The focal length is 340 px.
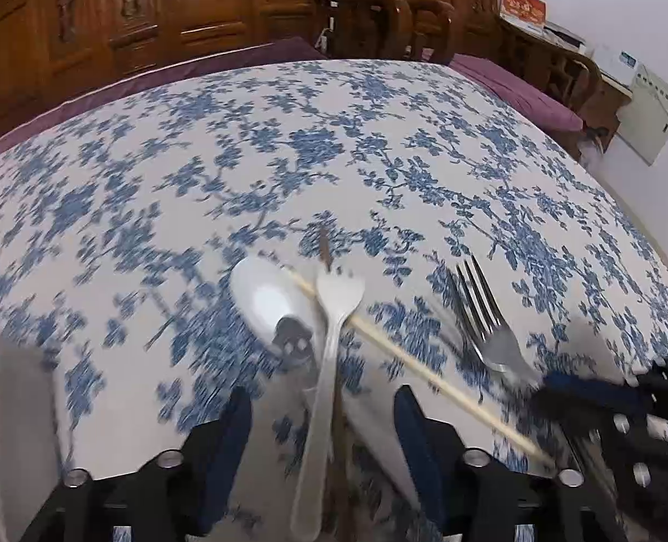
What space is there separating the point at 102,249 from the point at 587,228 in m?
0.43

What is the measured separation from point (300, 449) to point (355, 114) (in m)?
0.33

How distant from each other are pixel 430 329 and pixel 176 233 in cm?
17.8

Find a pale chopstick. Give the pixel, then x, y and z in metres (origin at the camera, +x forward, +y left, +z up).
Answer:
(436, 378), at (0.166, -0.054, -0.056)

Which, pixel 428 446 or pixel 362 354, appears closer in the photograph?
pixel 428 446

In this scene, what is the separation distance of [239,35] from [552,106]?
3.289 ft

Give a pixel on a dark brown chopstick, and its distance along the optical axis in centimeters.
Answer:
(341, 485), 12.9 centimeters

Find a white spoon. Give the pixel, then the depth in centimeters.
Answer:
(270, 298), 17.4 centimeters

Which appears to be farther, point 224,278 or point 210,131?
point 210,131

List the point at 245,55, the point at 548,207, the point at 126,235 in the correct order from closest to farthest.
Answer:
the point at 126,235, the point at 548,207, the point at 245,55

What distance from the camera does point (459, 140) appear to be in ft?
1.10

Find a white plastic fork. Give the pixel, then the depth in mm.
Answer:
[327, 392], 149 mm

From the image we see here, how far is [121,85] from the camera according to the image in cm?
72.4

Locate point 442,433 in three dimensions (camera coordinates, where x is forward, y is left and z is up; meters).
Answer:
(0.086, -0.032, -0.046)

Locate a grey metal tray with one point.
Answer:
(23, 386)

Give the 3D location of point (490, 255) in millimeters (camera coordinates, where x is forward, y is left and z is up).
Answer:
(227, -114, 14)

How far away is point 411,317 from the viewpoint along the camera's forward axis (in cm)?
18.9

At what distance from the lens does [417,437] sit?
0.09 metres

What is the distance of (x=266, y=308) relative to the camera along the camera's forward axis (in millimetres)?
171

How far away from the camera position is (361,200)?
9.78 inches

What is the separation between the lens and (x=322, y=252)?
8.39 inches

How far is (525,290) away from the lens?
0.691 feet
